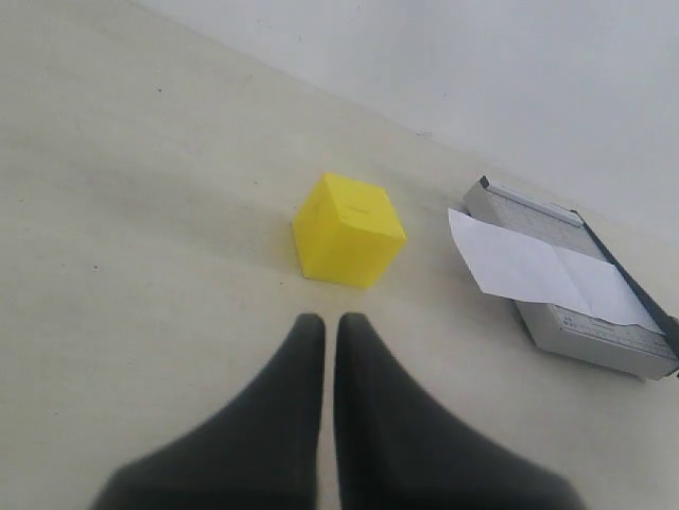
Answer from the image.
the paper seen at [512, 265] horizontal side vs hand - right
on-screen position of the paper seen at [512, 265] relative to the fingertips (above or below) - above
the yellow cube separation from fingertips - 25 cm
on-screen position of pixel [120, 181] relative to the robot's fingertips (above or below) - above
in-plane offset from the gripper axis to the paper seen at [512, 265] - right 18 cm, then down 13 cm
